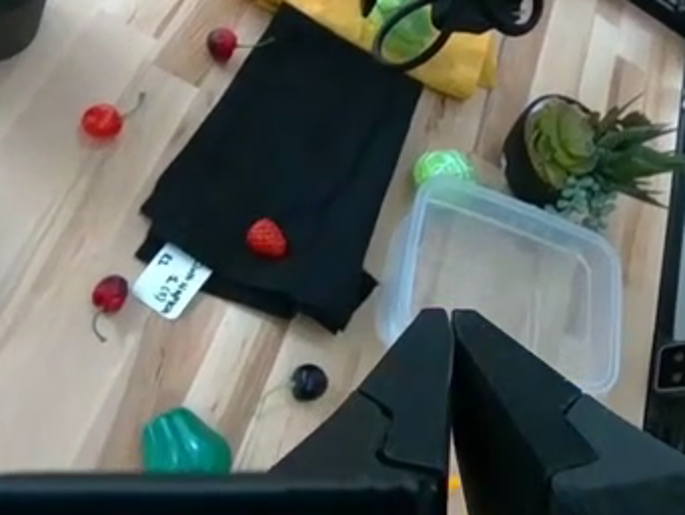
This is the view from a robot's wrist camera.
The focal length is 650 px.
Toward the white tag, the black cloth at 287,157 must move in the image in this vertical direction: down.
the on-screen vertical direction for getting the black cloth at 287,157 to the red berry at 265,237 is down
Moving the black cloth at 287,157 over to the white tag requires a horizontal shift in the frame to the left.
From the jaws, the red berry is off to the left as seen in the photo.
